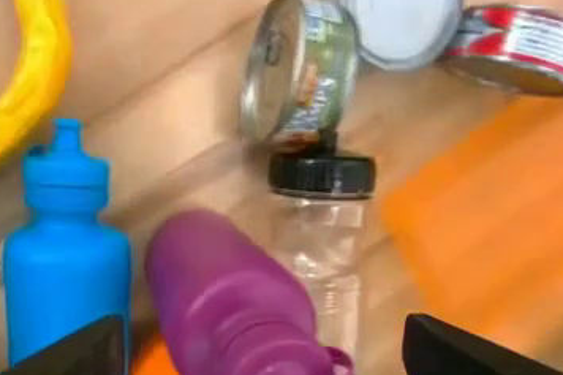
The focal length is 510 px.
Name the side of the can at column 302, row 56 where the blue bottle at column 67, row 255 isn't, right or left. Right.
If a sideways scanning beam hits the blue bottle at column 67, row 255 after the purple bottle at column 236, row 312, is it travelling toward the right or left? Left.
